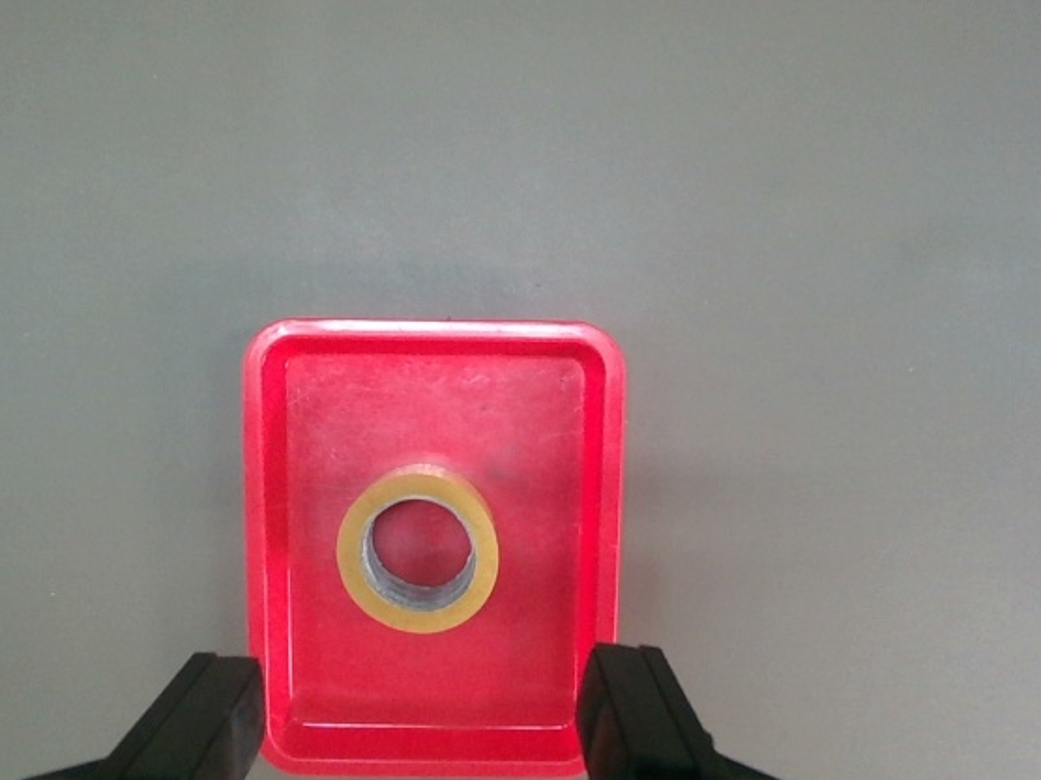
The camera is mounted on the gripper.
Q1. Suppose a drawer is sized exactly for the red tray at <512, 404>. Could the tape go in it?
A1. yes

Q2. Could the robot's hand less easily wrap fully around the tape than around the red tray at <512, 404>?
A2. no

